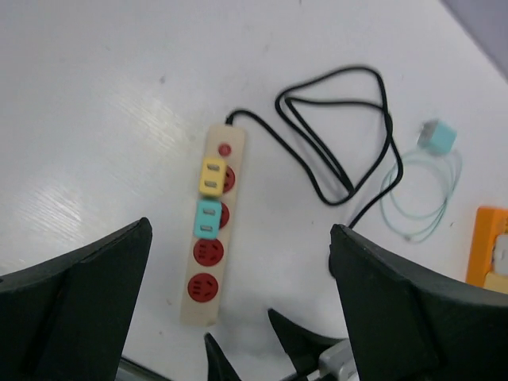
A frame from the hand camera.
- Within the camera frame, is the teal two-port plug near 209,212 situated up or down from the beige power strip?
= down
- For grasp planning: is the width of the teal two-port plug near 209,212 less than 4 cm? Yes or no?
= yes
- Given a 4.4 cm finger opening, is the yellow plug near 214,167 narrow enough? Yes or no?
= yes
